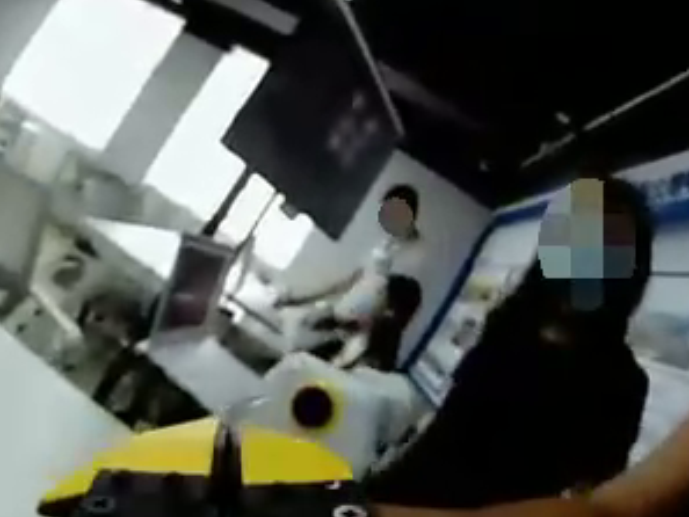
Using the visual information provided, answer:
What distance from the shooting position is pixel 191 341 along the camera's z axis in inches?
43.41

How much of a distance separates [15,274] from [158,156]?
3.65 meters

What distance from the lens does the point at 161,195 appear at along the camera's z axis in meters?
4.40

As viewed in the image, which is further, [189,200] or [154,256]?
[189,200]

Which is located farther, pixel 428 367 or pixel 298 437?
pixel 428 367

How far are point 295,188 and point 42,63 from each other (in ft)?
16.44

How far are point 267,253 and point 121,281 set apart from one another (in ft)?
7.85

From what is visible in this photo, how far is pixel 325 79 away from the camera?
0.89 m

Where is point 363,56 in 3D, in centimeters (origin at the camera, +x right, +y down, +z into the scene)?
(5.0, -40.7, 95.1)

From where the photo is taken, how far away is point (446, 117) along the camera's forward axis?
4.12m

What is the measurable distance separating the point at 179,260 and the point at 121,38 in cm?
481.8

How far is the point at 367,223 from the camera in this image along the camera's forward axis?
4.72 m

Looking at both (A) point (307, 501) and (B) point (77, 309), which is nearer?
(A) point (307, 501)

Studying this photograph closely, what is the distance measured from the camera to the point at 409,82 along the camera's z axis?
3.97 m

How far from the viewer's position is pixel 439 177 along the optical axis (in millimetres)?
4867

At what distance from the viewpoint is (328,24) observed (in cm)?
80.1

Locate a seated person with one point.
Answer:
(553, 379)

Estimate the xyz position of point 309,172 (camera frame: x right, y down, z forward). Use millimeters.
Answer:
(-71, -178, 1014)
